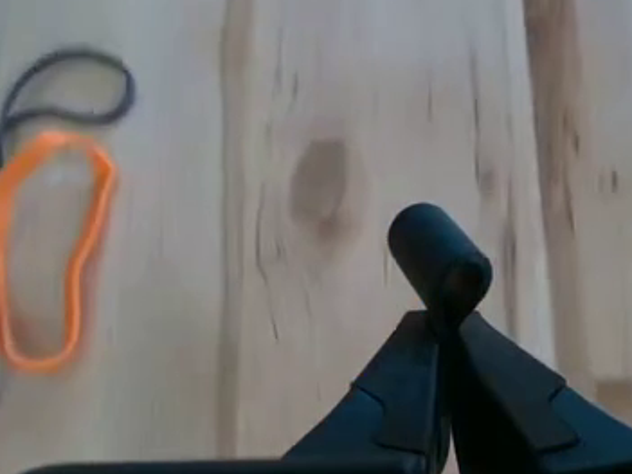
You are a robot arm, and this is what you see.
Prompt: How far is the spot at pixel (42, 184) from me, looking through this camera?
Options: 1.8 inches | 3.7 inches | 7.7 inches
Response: 7.7 inches

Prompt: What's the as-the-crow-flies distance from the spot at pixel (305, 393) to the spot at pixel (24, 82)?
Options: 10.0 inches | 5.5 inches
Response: 5.5 inches

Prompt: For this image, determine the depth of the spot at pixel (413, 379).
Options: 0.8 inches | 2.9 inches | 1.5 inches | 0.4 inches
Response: 2.9 inches

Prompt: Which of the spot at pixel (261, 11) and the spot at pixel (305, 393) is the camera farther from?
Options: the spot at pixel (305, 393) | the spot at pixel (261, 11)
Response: the spot at pixel (261, 11)

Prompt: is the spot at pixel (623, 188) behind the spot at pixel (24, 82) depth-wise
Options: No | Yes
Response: No

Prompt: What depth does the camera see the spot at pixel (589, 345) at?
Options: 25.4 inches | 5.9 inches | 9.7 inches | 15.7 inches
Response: 5.9 inches

